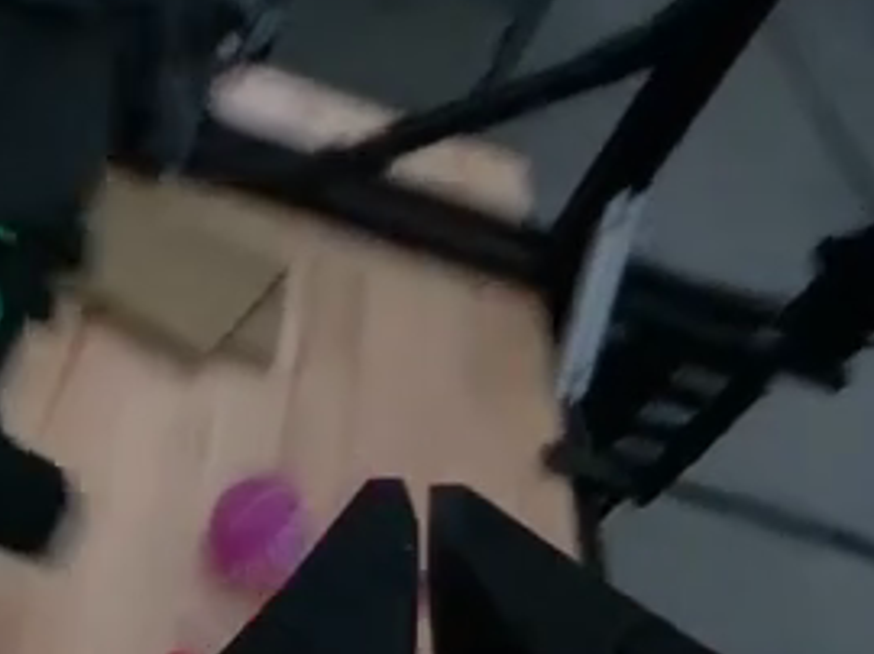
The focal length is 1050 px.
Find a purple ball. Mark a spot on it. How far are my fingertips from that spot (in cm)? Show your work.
Where the fingertips would meet: pixel (418, 543), depth ≈ 11.0 cm
Purple ball: pixel (260, 513), depth ≈ 54.2 cm
Ahead = object depth − fingertip depth = 54.2 − 11.0 = 43.2 cm
Right of the fingertips ≈ -4.1 cm
Down from the fingertips ≈ 6.0 cm
Total distance = √(ahead² + right² + down²) = √(43.2² + (-4.1)² + 6.0²) = 43.8 cm
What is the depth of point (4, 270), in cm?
33.6
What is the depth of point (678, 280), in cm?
90.9
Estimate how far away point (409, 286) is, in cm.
79.8
